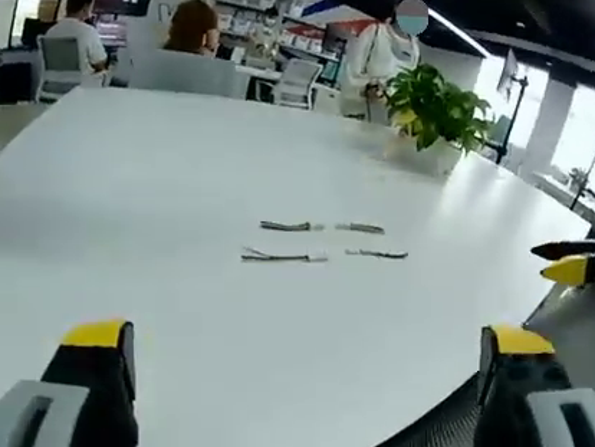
**Which one's nearer, the surface at (193,414) or the surface at (204,5)? Reply in plain English.**
The surface at (193,414) is nearer.

**How far back from the lens is the surface at (247,189) (centimeters)? A rough figure will do. Reply in plain English.**
The surface at (247,189) sits about 47 cm away.

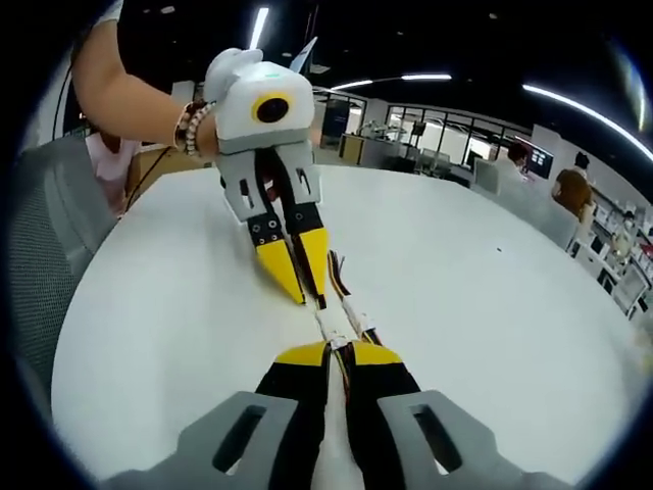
**Which one's nearer, the surface at (207,351) or the surface at (377,244)? Reply in plain English.**
The surface at (207,351) is nearer.

**How far back from the lens is the surface at (404,158) (centimeters)? A rough figure will do. Reply in plain English.**
The surface at (404,158) sits about 442 cm away.

